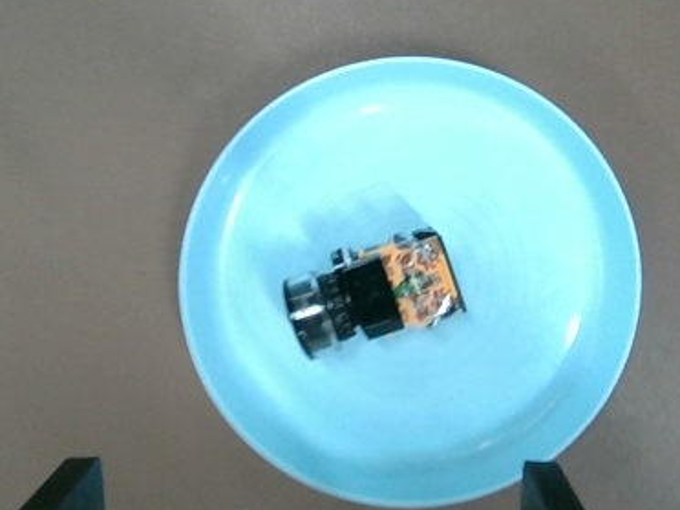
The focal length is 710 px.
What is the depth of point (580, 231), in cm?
29.4
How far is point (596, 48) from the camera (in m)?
0.293
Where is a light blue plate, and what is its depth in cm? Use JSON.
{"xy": [377, 150], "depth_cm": 29.7}
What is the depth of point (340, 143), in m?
0.297
